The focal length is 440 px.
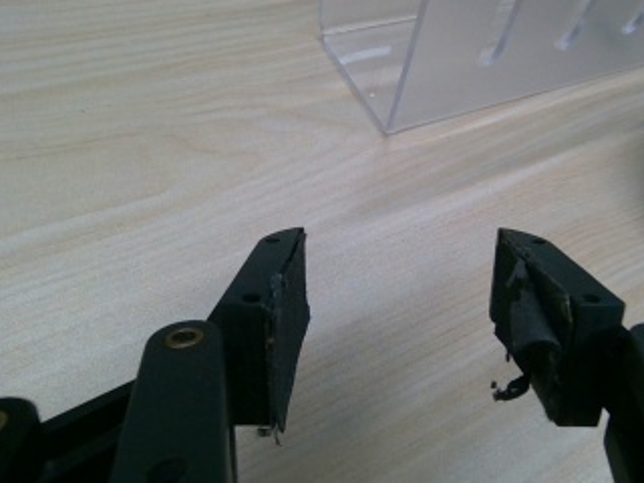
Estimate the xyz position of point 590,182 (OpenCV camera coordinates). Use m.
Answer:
(0.110, -0.024, 0.169)

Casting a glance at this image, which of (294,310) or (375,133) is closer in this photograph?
(294,310)

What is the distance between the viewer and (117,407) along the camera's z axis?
0.067 metres

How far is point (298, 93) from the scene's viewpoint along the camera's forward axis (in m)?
0.181

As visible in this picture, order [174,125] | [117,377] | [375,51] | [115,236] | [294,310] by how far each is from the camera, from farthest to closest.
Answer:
[375,51]
[174,125]
[115,236]
[117,377]
[294,310]

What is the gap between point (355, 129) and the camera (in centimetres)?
17.3

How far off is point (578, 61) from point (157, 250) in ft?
0.606

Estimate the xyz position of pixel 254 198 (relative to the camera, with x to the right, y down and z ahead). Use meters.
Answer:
(-0.023, -0.015, 0.153)

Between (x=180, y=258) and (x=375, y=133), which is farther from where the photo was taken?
(x=375, y=133)

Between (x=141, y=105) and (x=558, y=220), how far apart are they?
163 millimetres

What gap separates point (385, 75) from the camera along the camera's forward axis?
0.189 metres

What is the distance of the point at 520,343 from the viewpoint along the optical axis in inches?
3.13

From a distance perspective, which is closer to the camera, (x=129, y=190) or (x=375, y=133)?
(x=129, y=190)

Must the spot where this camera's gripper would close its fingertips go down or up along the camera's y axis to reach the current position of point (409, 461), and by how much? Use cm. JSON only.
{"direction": "down", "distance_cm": 5.1}

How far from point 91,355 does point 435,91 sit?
0.139 metres

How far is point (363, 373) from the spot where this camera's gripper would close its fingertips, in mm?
34

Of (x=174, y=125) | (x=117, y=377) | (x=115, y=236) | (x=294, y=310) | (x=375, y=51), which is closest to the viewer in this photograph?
(x=294, y=310)

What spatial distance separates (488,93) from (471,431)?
0.421 feet

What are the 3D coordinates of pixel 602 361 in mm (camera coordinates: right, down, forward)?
(47, 20, 68)

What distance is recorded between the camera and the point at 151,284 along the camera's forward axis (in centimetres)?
13.5

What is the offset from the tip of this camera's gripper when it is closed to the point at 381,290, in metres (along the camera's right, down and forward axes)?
(-0.002, 0.008, 0.026)

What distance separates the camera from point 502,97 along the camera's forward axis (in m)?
0.180

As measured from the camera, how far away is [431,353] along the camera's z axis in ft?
0.422

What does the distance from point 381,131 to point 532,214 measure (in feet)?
0.219

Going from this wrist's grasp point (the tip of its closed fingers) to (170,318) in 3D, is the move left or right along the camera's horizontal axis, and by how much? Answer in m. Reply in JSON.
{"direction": "left", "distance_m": 0.064}

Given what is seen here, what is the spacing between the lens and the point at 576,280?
7.3 centimetres

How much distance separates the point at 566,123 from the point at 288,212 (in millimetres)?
132
